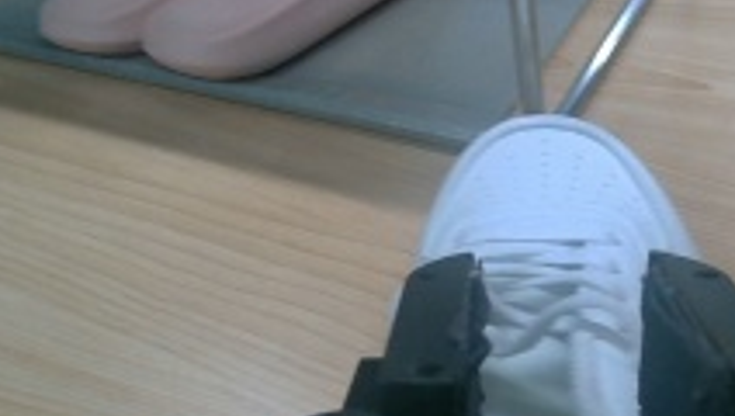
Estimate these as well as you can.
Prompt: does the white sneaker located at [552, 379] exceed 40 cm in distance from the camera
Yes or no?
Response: No

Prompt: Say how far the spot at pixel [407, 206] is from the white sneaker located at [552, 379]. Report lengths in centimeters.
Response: About 18.0 cm

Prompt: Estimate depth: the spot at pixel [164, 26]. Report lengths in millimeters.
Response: About 446 mm

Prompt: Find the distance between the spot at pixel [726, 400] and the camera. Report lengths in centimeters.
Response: About 6.9 cm

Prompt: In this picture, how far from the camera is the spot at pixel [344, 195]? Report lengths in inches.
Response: About 14.1 in

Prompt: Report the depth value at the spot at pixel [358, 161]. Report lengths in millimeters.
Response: About 374 mm

